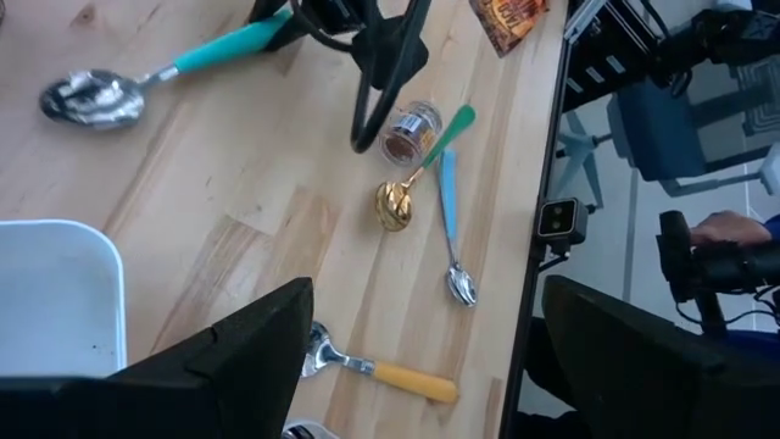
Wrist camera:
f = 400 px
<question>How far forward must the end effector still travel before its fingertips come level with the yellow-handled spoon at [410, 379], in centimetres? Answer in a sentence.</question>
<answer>Along the tool axis, the yellow-handled spoon at [410, 379] sits beyond the tool tip by 17.2 cm.</answer>
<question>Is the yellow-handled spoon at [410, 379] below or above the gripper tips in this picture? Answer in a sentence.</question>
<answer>In the picture, the yellow-handled spoon at [410, 379] is below the gripper tips.</answer>
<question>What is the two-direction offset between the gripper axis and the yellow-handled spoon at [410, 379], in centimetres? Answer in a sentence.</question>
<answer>The in-plane displacement from the gripper axis to the yellow-handled spoon at [410, 379] amounts to 0.3 cm to the right and 18.3 cm down.</answer>
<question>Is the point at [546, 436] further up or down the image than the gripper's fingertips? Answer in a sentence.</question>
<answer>In the image, the point at [546, 436] appears further down.</answer>
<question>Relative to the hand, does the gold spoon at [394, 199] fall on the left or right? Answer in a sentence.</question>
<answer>Horizontally, the gold spoon at [394, 199] is offset from the gripper to the left.</answer>
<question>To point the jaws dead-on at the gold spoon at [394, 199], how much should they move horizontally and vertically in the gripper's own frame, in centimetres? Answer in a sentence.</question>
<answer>To center the gold spoon at [394, 199] on the tool axis, the gripper moves 1.0 cm to the left and 4.1 cm down.</answer>
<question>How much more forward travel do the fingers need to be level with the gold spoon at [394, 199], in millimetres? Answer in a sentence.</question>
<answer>The approach depth from the fingertips to the gold spoon at [394, 199] is about 230 mm.</answer>
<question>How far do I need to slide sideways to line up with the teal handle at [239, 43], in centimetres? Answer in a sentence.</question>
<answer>The lateral move that lines the hand up with the teal handle at [239, 43] is 12.7 cm to the left.</answer>
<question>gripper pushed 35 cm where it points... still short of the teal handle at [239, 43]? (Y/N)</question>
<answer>N.</answer>
